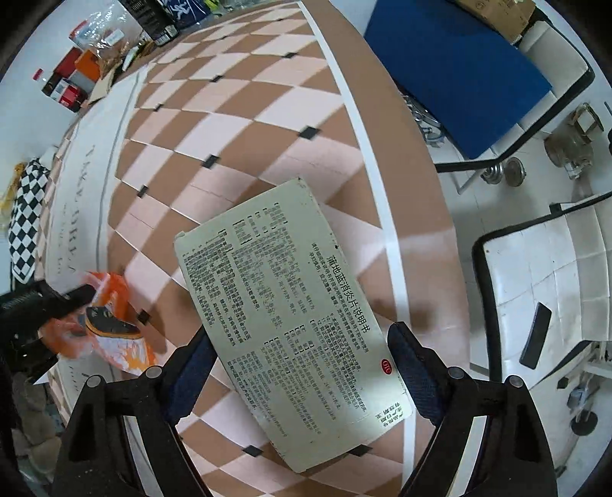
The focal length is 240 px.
* **the spot at pixel (316, 176) distance to camera:** 0.147 meters
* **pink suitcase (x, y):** can't see any pink suitcase
* **the spot at pixel (435, 378) z distance from camera:** 0.066 meters
